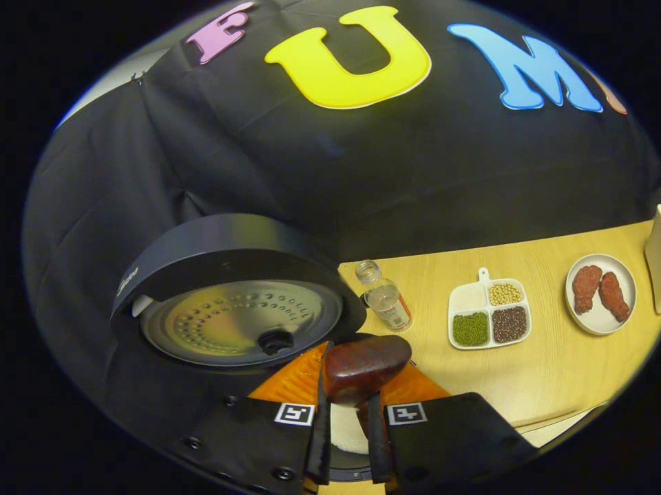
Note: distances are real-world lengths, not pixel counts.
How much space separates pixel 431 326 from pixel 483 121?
0.506 m

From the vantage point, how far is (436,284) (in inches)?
17.87

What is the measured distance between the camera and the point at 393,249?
0.622m

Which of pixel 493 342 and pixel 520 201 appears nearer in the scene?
pixel 493 342

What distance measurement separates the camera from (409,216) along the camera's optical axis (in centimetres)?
54.0

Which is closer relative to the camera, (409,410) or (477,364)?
(409,410)

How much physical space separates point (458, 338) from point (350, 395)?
13.55 inches

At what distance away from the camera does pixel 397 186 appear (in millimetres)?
497

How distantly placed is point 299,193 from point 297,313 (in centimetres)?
45.1

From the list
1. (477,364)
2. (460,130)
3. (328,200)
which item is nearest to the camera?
(477,364)

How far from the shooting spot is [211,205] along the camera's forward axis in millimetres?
662

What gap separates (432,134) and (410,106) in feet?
0.281

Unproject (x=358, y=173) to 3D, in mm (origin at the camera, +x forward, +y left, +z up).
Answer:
(504, -65, 203)

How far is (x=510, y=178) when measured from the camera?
361 millimetres

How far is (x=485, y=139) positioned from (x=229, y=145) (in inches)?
25.94

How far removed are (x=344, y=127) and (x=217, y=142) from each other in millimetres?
387

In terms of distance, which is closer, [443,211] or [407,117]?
[407,117]

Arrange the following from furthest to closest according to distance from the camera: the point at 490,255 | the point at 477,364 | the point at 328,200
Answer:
1. the point at 328,200
2. the point at 490,255
3. the point at 477,364

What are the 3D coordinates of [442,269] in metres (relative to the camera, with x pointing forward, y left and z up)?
(0.479, -0.267, -0.058)

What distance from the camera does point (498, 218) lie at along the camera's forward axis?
0.442 meters

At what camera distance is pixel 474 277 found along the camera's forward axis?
407 mm

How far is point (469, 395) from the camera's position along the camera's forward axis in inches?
2.20

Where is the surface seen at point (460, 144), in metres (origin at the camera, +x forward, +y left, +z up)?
(0.369, -0.276, 0.258)
